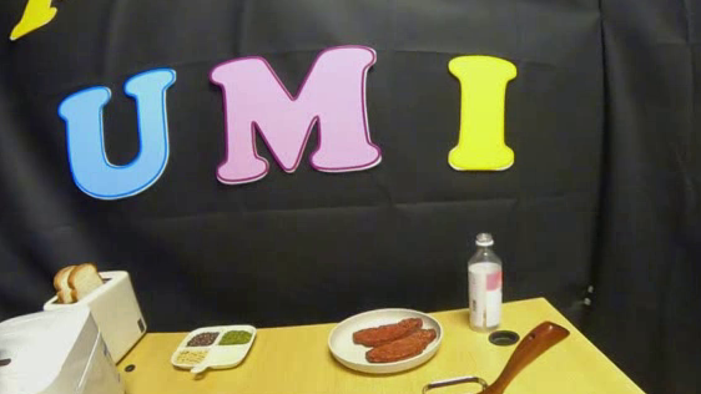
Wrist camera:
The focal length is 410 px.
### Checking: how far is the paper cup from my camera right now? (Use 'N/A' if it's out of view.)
N/A

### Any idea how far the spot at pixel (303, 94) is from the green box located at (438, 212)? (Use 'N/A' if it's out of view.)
N/A

